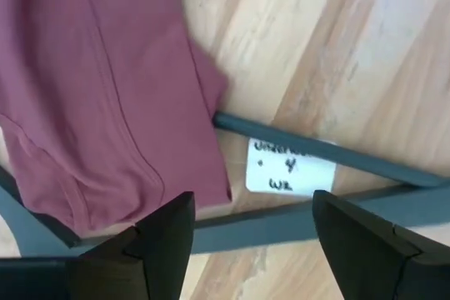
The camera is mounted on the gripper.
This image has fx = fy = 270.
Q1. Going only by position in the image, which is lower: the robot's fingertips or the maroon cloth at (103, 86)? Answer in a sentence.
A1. In the image, the robot's fingertips appear lower than the maroon cloth at (103, 86).

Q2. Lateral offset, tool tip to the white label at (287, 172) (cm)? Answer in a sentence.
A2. My estimate is 2.6 cm right.

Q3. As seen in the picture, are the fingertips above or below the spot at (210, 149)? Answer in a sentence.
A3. The fingertips appear below the spot at (210, 149) in the picture.

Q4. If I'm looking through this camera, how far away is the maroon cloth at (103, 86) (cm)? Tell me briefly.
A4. About 17.2 cm from the camera.

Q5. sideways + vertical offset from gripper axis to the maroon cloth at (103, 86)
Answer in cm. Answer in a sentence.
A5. Go 9.0 cm left and 3.7 cm up.

